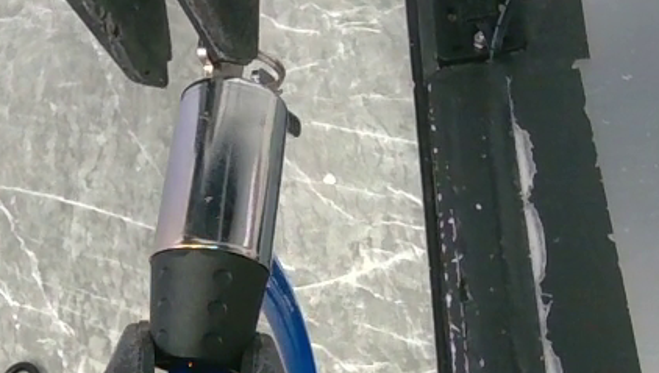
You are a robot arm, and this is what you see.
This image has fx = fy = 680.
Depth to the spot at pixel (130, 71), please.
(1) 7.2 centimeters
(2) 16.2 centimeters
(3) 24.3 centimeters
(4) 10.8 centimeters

2

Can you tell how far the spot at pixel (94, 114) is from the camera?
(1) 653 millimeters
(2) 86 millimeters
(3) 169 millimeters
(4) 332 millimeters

1

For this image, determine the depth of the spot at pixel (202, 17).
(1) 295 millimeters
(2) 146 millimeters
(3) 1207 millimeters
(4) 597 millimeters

2

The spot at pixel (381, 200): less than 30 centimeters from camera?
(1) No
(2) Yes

1

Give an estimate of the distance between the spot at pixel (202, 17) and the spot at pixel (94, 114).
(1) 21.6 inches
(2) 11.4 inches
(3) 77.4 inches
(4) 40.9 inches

1

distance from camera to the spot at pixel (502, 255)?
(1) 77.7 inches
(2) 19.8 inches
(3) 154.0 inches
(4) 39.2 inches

2

